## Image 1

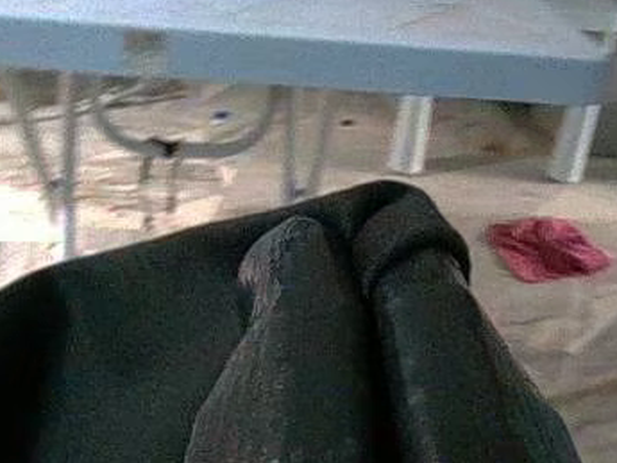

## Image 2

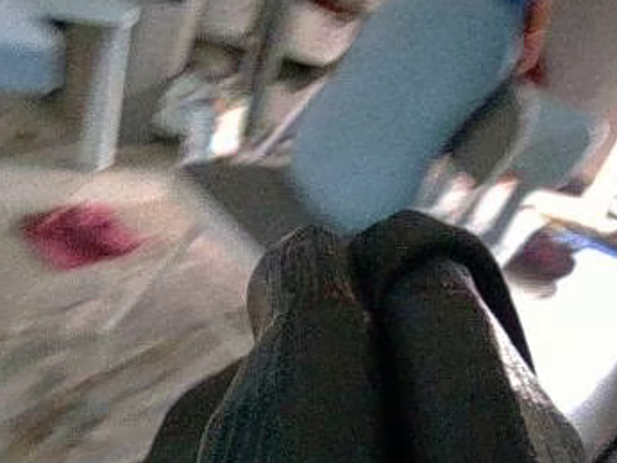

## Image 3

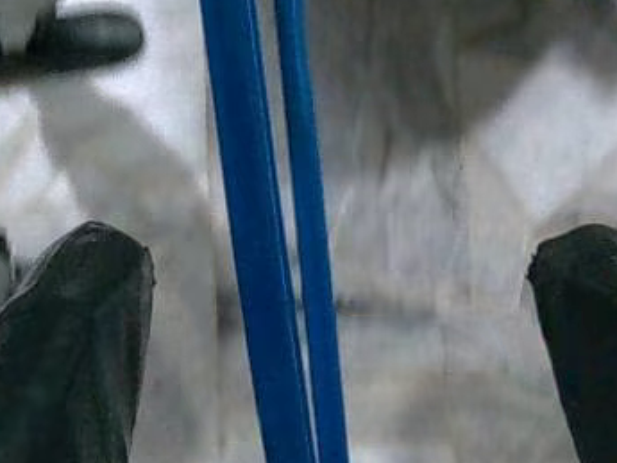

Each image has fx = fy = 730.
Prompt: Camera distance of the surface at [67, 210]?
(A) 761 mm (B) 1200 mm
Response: A

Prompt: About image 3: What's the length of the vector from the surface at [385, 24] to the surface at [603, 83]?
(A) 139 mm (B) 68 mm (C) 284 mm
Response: C

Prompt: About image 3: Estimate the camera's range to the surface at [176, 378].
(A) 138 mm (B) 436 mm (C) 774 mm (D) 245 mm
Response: C

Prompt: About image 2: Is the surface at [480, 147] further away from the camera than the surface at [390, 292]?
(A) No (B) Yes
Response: B

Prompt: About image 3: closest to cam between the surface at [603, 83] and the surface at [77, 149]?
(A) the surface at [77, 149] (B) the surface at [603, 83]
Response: A

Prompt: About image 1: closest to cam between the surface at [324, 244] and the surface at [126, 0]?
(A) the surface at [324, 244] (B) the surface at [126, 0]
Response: A

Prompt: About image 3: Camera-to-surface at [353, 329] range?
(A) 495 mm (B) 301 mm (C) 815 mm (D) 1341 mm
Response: C

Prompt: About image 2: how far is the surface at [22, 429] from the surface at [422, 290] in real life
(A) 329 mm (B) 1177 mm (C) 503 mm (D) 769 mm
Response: B

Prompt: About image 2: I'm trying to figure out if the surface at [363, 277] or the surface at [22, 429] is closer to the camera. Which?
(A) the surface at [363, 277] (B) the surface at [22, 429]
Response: A

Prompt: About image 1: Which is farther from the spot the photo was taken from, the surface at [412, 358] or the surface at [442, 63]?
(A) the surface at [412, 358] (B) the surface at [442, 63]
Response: B

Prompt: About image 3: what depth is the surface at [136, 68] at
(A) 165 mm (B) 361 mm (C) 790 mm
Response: C

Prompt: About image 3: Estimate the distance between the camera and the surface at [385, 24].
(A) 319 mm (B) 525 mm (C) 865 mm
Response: C

